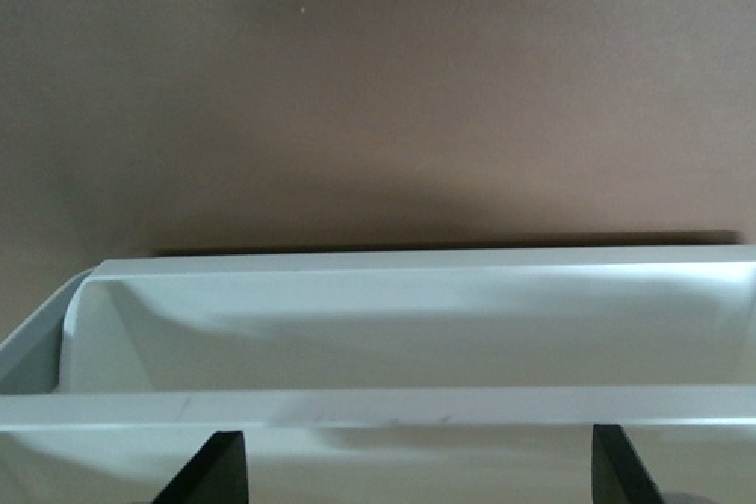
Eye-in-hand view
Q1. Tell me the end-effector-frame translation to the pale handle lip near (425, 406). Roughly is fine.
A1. Right 1 mm, up 12 mm, back 4 mm

